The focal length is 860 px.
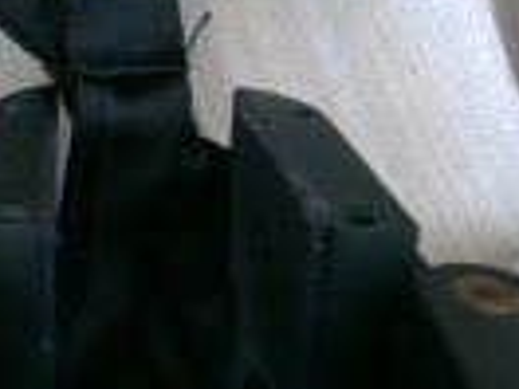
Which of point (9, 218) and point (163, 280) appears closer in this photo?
point (9, 218)

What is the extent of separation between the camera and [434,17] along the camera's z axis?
0.398 feet

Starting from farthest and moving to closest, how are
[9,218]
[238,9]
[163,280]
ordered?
[238,9], [163,280], [9,218]

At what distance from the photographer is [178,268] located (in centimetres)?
9.2

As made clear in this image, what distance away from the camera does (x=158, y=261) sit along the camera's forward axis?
0.09 meters

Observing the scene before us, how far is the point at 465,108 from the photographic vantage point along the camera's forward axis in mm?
125

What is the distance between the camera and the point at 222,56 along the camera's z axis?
0.378 feet

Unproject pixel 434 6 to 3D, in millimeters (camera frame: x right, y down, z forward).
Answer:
(23, -26, 121)

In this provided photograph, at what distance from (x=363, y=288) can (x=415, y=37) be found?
0.06 m

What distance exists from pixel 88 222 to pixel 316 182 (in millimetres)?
24

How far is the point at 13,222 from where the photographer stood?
68 mm

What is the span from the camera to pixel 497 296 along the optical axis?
0.247 feet

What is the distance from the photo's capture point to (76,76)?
8.6cm

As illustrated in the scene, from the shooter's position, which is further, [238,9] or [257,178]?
[238,9]

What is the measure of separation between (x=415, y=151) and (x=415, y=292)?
0.05 metres

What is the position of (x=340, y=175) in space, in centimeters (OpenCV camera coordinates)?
(0.7, -0.2, 8.1)

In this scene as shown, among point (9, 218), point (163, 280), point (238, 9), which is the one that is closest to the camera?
point (9, 218)

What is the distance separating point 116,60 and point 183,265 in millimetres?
23

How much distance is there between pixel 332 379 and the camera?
0.08m

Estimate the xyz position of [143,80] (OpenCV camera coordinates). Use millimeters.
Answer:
(-12, -12, 88)
